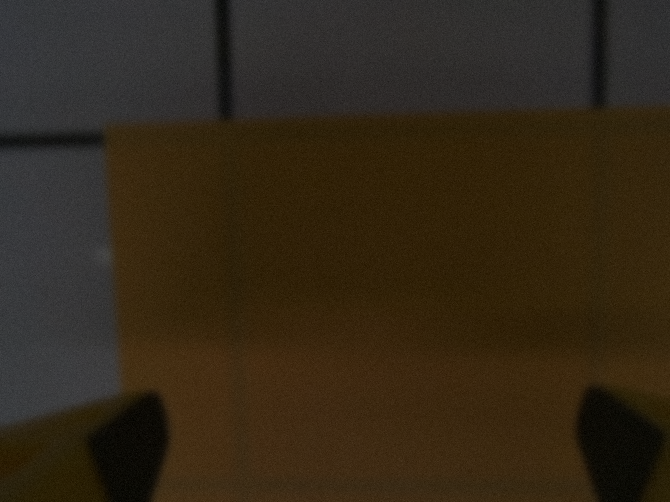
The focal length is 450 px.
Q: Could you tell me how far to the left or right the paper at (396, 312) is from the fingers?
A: About 7 mm right.
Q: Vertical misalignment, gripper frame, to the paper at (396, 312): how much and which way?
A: It's 1 mm up.
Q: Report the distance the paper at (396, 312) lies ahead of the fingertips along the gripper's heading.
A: Still 35 mm.
